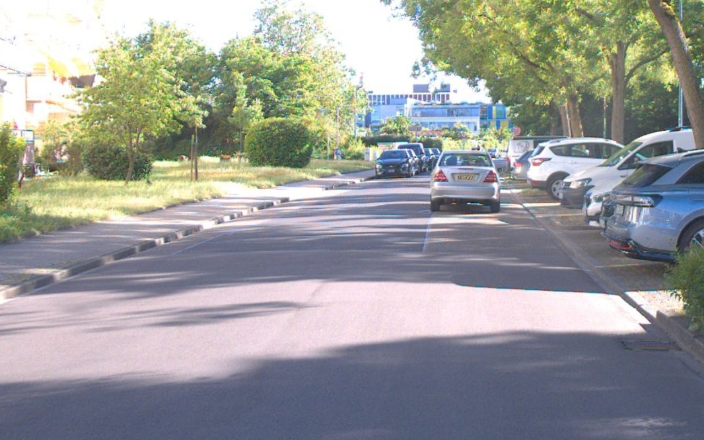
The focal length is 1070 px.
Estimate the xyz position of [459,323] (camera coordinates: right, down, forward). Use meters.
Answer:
(1.01, 0.92, 9.99)

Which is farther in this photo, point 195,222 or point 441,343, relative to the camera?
point 195,222

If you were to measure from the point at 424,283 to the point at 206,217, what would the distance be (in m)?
13.9

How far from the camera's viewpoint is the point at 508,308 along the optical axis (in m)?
10.9

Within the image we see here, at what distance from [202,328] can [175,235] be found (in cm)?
1083

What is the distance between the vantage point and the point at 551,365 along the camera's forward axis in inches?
321

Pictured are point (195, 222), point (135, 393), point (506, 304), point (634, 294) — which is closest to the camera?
point (135, 393)

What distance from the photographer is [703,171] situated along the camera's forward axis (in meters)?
13.1

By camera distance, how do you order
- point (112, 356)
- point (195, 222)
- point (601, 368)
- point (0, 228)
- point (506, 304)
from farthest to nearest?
point (195, 222), point (0, 228), point (506, 304), point (112, 356), point (601, 368)

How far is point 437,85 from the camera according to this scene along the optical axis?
5572 centimetres

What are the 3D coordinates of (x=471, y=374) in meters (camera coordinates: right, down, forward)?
(0.86, 1.05, 7.68)

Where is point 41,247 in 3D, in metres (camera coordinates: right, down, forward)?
(-5.04, 0.41, 17.98)

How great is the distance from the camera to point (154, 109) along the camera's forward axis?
36100mm

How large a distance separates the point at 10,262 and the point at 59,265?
75 centimetres

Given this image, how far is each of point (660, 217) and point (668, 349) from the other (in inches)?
166

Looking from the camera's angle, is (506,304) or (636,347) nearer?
(636,347)

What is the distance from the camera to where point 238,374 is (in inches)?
305

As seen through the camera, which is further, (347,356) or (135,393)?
(347,356)

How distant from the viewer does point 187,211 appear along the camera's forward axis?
28.0 meters

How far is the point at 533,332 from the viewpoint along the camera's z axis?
31.2 ft

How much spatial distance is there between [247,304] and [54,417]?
460 cm

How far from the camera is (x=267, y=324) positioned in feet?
32.7

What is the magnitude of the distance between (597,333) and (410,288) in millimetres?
3212
